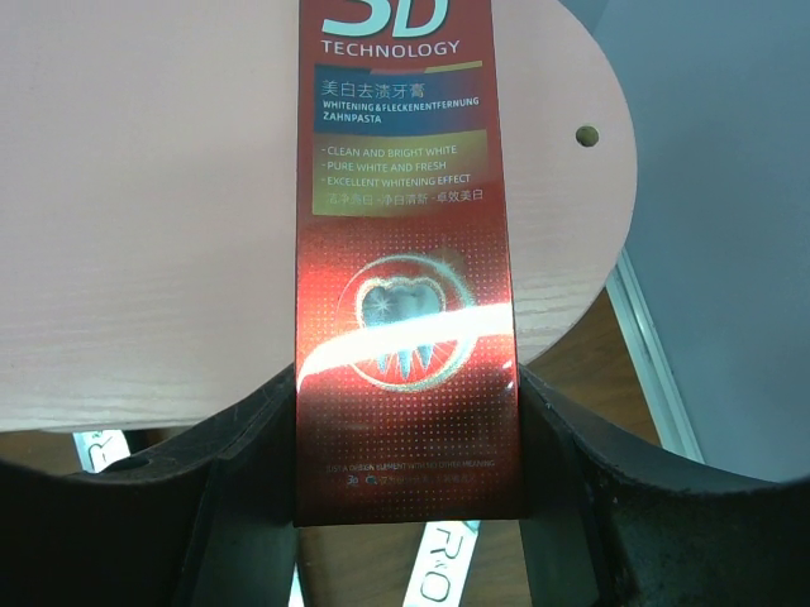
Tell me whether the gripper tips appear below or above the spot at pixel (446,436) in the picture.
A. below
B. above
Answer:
B
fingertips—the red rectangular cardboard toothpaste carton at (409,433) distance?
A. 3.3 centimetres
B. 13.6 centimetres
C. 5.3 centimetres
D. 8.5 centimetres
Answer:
A
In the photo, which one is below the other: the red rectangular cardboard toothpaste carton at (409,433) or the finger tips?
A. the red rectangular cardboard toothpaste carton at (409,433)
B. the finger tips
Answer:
A
